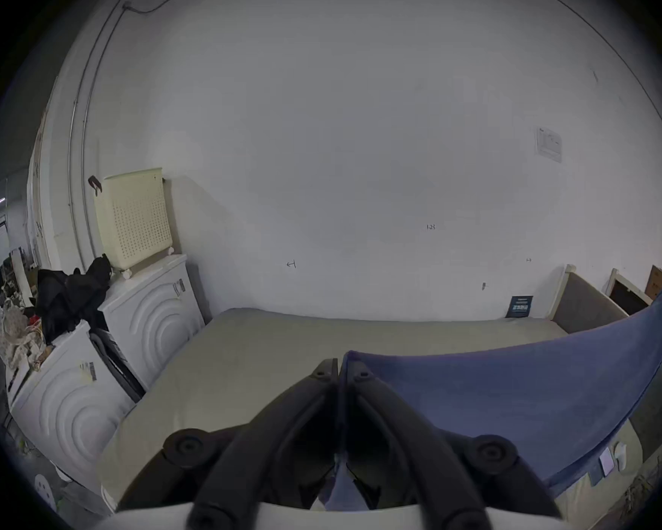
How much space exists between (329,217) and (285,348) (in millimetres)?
588

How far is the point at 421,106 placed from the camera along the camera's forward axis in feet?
2.185

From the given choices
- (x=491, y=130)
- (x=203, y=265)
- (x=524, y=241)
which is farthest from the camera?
(x=203, y=265)

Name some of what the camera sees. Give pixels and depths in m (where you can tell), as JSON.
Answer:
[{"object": "beige mattress", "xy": [293, 347], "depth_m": 0.846}, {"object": "cream basket", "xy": [133, 217]}, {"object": "blue cloth", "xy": [529, 393]}]

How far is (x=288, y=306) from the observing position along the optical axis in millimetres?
1114

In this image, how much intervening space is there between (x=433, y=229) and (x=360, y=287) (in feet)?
1.408

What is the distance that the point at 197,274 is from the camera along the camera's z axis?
1164 millimetres

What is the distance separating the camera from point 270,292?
1.103 meters

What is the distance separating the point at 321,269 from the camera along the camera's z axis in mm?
1006

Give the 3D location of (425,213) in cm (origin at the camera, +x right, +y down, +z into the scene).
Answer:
(39.8, -22.1, 83.4)

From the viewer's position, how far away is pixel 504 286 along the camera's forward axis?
0.877 m

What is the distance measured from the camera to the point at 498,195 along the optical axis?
0.735 m

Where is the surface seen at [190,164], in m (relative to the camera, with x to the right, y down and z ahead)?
(-0.752, -0.536, 0.911)

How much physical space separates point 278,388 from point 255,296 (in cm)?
59.9

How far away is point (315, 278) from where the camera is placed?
1.028 metres

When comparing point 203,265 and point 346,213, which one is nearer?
point 346,213

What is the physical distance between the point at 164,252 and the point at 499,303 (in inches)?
73.49

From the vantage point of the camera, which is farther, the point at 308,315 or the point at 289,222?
the point at 308,315
